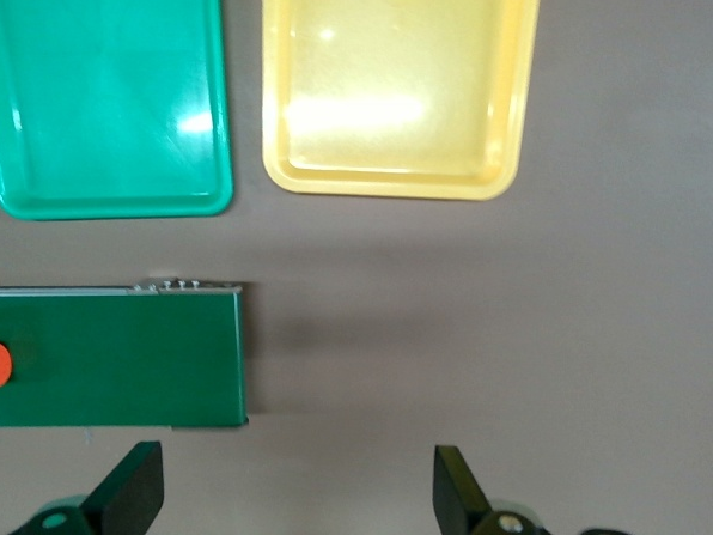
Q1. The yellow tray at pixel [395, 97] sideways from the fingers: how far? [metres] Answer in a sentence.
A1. That's 0.080 metres to the right.

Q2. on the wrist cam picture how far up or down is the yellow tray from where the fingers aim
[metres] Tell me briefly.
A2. 0.222 metres up in the wrist view.

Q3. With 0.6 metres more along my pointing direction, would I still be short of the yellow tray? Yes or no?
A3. no

